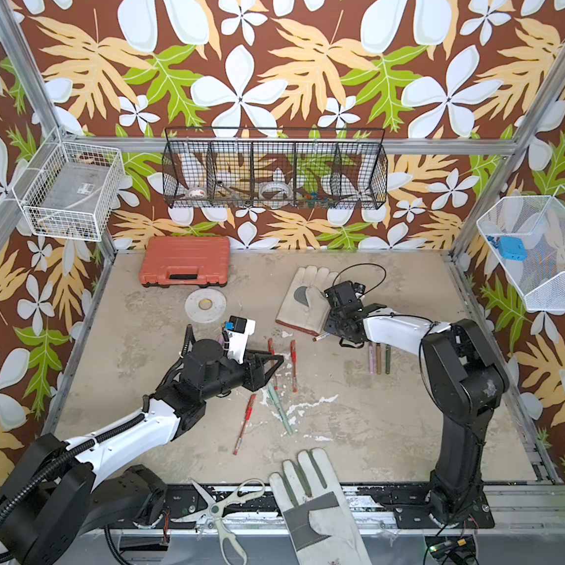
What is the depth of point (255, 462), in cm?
82.0
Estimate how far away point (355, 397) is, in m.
0.912
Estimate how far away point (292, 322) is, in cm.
104.2
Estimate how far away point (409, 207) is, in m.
1.133
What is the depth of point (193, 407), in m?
0.629
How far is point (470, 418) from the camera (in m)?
0.533
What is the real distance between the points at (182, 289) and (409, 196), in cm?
75.3
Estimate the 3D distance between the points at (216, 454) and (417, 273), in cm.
83.5
